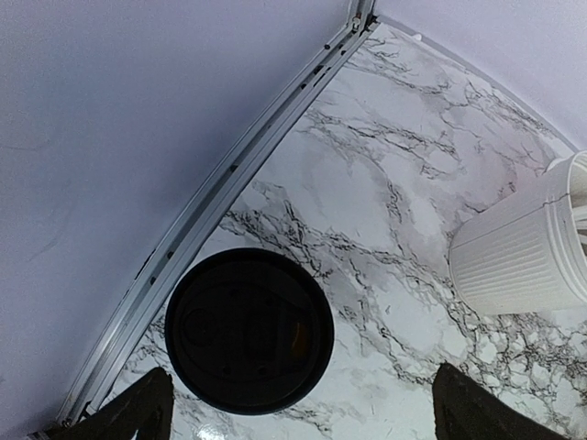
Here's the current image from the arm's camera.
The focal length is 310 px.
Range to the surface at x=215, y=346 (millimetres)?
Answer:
It's roughly 137 millimetres from the lens.
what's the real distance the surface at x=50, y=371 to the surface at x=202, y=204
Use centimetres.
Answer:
Somewhere around 24.2 centimetres.
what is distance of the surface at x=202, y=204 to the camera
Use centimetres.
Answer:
I'd estimate 32.9 centimetres.
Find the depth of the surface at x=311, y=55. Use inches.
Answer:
The camera is 15.2 inches from the surface at x=311, y=55.
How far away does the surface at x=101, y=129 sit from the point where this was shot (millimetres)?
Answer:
Its depth is about 163 millimetres.
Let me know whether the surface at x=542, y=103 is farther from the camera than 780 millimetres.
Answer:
no
